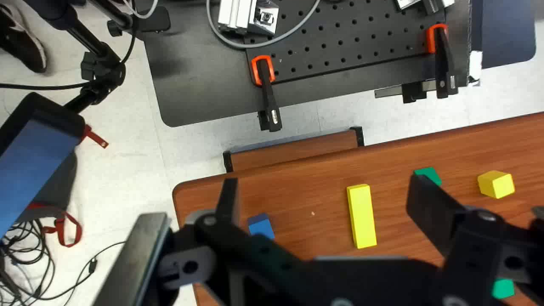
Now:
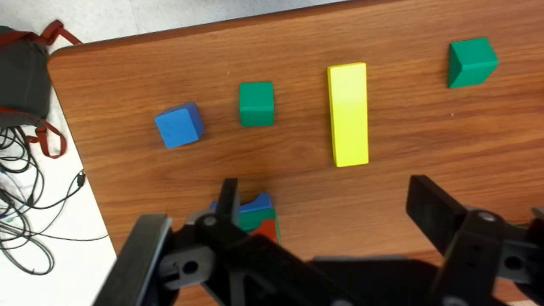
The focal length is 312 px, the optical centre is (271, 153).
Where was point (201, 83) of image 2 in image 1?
[270, 200]
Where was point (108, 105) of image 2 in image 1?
hidden
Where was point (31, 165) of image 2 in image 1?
[44, 255]
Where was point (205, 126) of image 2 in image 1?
[272, 226]
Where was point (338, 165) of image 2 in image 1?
[358, 246]
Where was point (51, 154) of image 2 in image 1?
[66, 243]
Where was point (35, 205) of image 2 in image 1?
[43, 295]
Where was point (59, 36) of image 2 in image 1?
[87, 138]
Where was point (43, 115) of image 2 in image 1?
[64, 207]
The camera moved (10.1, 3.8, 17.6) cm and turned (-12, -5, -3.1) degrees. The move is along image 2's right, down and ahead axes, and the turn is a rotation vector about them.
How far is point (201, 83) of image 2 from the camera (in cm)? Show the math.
Same point in image 1: (270, 200)
Lens distortion: small
Corrected for the turn = (270, 200) rotated by (12, 5, 3.1) degrees = (296, 135)
Disparity in x = 296 − 201 = 95 px
Pixels from centre = 296 − 271 = 25 px
Depth = (focal length × move right − pixels from centre × move ahead) / disparity = (312 × 10.1 − 25 × 17.6) / 95 = (3151.2 − 440) / 95 = 2711.2 / 95 = 28.5 cm
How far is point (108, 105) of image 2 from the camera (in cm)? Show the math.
Same point in image 1: hidden, so can't triangulate
Depth ≈ 28.9 cm
